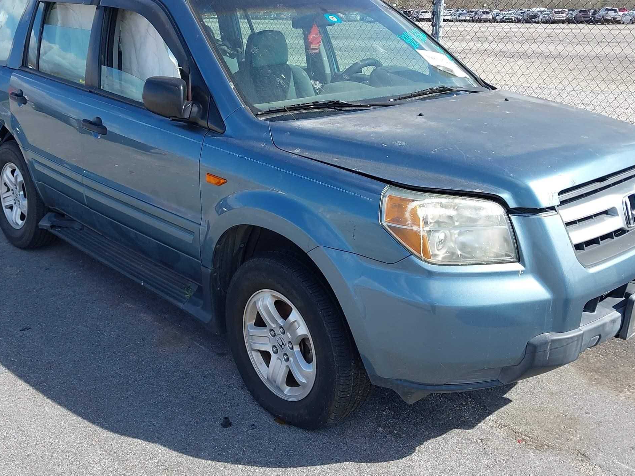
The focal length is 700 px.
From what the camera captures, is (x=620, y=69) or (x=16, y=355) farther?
(x=620, y=69)

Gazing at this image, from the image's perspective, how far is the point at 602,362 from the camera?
383 centimetres

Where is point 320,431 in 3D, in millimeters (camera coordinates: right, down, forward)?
(10, 876, 3188)

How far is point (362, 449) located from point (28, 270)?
3134mm

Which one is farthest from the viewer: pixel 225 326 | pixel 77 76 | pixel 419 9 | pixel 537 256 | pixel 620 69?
pixel 620 69

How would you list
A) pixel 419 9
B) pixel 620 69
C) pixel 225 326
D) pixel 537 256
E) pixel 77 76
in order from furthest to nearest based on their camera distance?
1. pixel 620 69
2. pixel 419 9
3. pixel 77 76
4. pixel 225 326
5. pixel 537 256

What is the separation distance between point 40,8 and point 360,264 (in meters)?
3.48

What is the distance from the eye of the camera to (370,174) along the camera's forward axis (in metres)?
2.74

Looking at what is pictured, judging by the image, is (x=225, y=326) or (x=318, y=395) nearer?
(x=318, y=395)

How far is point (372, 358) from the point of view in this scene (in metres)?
2.75

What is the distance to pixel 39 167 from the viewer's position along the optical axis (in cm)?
489

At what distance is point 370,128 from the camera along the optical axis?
10.2 ft

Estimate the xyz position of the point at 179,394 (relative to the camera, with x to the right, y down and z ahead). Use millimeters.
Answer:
(-692, 786, 3494)

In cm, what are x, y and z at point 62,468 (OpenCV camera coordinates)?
(-107, 97, 292)

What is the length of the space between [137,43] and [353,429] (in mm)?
2401

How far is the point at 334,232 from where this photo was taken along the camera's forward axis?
275cm

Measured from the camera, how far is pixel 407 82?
12.9ft

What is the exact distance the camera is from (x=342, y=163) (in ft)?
9.36

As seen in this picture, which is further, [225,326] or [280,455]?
[225,326]

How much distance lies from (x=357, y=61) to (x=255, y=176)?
4.29 ft

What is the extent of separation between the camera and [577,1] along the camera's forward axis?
702 centimetres

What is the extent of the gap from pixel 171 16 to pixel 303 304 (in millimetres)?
1732

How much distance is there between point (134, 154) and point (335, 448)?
188cm
